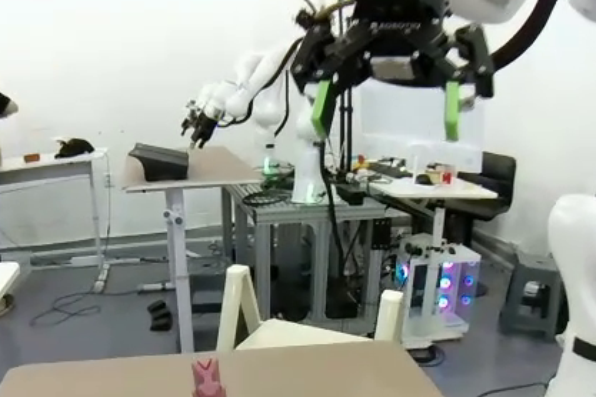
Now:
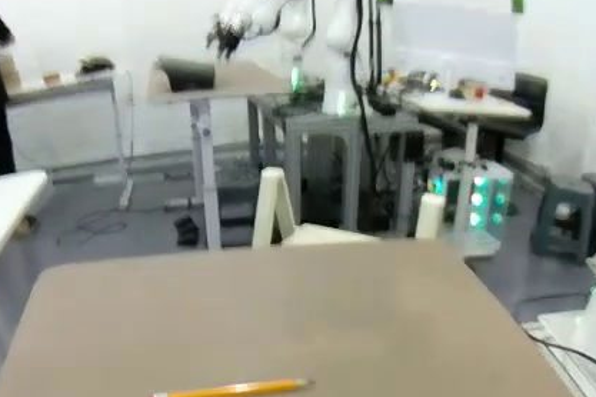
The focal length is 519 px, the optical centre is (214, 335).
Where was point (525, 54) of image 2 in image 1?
[493, 135]
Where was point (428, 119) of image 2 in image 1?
[396, 204]
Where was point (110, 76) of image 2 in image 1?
[88, 158]
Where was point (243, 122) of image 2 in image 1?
[217, 207]
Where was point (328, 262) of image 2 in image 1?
[283, 367]
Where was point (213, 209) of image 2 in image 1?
[185, 297]
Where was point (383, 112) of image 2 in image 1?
[351, 200]
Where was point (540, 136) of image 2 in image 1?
[509, 214]
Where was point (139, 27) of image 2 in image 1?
[118, 110]
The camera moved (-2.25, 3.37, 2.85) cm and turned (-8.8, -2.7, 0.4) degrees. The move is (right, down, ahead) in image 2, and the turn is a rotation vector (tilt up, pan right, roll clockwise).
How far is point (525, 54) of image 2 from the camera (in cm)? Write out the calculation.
Match in image 1: (493, 135)
Lens distortion: too large to triangulate
Depth ≈ 270.6 cm
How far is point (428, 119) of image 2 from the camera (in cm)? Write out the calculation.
Match in image 1: (396, 204)
Lens distortion: too large to triangulate
Depth ≈ 228.2 cm
